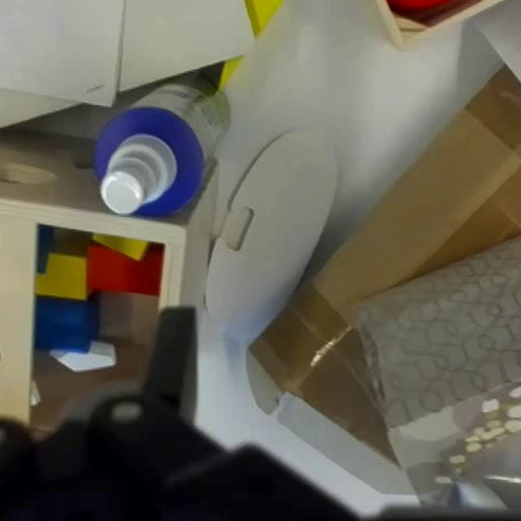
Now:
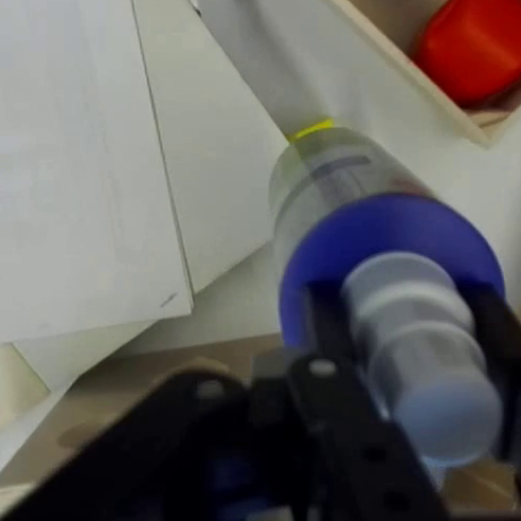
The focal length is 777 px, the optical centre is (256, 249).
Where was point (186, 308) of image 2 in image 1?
[108, 101]
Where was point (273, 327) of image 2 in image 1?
hidden
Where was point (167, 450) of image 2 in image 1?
on the gripper
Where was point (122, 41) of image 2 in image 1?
out of view
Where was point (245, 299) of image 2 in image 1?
hidden
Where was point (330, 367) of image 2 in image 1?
on the gripper
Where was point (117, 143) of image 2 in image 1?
out of view
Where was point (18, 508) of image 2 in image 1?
on the gripper
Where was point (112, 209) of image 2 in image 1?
out of view
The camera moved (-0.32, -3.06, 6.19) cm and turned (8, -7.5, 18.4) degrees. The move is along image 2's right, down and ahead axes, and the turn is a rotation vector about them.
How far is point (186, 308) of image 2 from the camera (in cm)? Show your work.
Match in image 1: (108, 101)
Lens distortion: small
Corrected for the turn = (108, 101) rotated by (-8, 7.5, -18.4) degrees = (190, 248)
Shift in y = 248 − 308 = -60 px
Pixels from centre = 248 − 249 = -1 px
Depth = (focal length × move down − pixels from centre × move ahead) / shift = (777 × (-3.06) − (-1) × 6.19) / (-60) = (-2377.62 − (-6.19)) / (-60) = -2371.43 / (-60) = 39.5 cm
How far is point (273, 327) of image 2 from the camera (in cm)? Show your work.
Match in image 1: hidden, so can't triangulate
Estimated depth ≈ 43.5 cm
